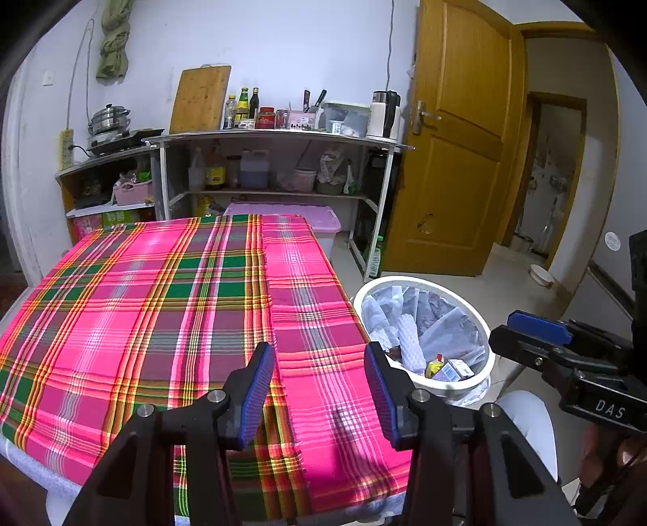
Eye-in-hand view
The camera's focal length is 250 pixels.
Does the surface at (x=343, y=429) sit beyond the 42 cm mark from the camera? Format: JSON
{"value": false}

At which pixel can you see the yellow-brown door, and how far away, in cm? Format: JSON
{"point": [457, 142], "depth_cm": 101.2}

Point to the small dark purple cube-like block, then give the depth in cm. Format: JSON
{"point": null, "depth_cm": null}

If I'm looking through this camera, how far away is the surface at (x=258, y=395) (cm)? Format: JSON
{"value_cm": 8.8}

